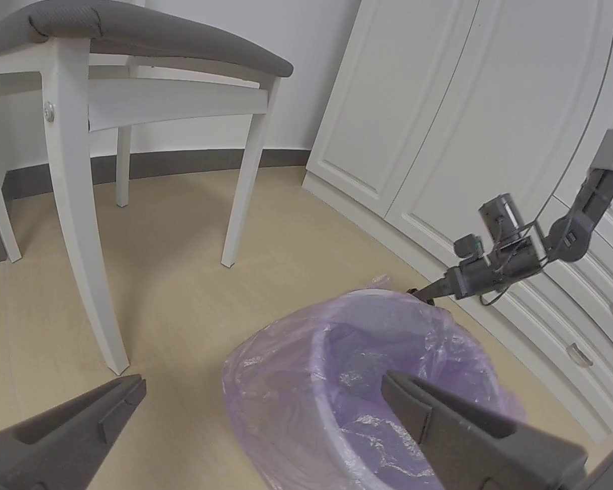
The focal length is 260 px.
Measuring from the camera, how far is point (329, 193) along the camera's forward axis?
1.065 meters

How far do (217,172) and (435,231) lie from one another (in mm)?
829

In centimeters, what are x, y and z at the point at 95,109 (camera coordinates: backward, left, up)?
(-13.3, 14.4, 9.9)

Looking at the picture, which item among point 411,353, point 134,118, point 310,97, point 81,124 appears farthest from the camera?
point 310,97

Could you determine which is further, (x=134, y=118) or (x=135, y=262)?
(x=135, y=262)

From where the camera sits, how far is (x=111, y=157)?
64.2 centimetres

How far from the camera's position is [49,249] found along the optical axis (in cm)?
40.3

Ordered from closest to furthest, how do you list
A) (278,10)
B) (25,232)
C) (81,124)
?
1. (81,124)
2. (25,232)
3. (278,10)

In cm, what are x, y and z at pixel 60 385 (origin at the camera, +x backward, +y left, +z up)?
(-24.1, 34.8, -20.9)

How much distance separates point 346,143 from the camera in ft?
3.105

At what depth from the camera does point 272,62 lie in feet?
0.966

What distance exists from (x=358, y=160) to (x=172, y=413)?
36.45 inches

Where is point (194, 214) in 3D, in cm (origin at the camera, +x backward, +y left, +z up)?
(-70.7, 32.3, 9.2)

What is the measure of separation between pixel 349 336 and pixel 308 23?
1.157 m

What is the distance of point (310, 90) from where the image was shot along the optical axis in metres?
1.114

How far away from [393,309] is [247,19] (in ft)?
3.174

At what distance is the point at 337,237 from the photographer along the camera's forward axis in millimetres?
893

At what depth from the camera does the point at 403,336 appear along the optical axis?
29.6 centimetres

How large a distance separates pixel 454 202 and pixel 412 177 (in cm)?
15.5

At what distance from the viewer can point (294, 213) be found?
36.16 inches

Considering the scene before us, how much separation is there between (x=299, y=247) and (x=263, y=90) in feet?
1.533

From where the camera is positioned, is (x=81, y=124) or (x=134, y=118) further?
(x=134, y=118)

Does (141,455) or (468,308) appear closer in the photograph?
(141,455)
